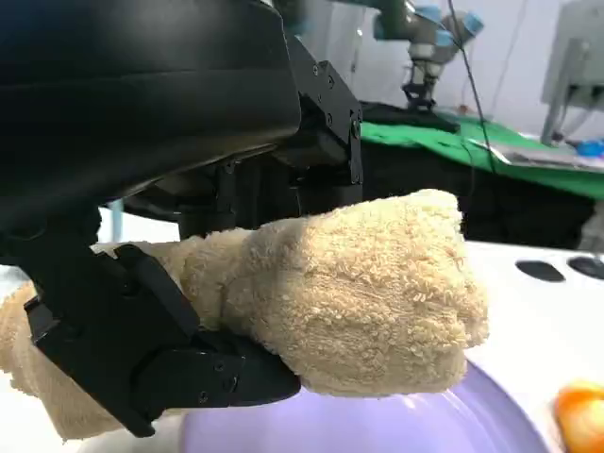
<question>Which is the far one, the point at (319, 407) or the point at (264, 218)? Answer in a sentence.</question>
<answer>The farther one is the point at (264, 218).</answer>
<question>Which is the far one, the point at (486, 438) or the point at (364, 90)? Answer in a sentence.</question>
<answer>The farther one is the point at (364, 90).</answer>
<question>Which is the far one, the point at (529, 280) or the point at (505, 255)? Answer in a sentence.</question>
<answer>The farther one is the point at (505, 255).</answer>
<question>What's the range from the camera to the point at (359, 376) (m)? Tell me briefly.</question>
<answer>Roughly 0.104 m from the viewpoint.</answer>
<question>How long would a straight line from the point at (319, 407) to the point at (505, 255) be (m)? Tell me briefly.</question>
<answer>Best guess: 0.397 m.</answer>
